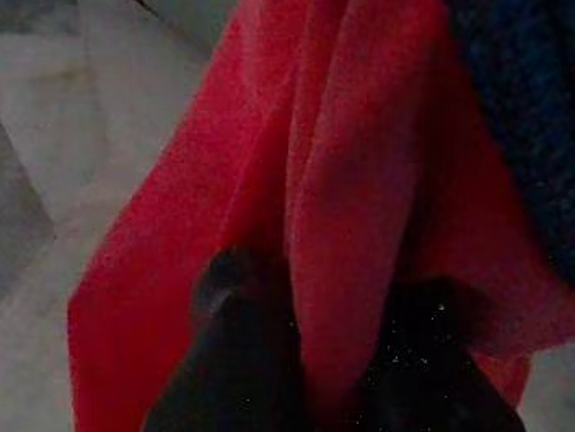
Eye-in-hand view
From the viewpoint of this photo, the surface at (67, 52) is 32 inches away.
Along the camera's viewing axis, the surface at (122, 284) is 5 inches out.
The camera sees the surface at (492, 339) at a depth of 3 inches.
